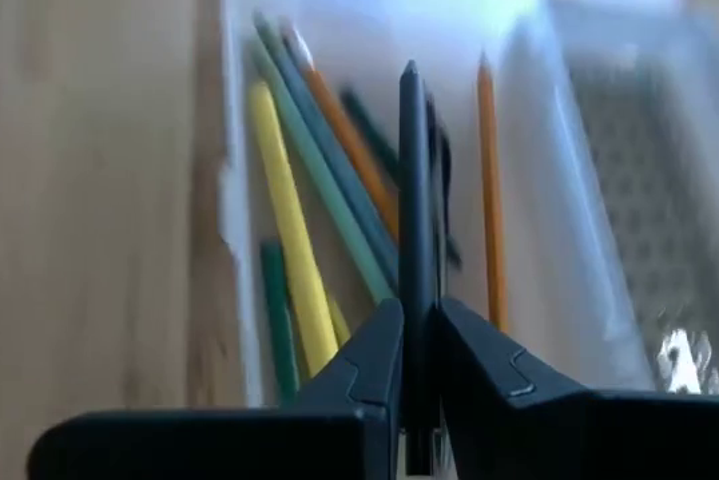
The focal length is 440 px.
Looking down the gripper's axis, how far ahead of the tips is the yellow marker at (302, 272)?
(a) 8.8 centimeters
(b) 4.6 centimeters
b
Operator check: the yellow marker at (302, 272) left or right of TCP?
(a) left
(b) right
a
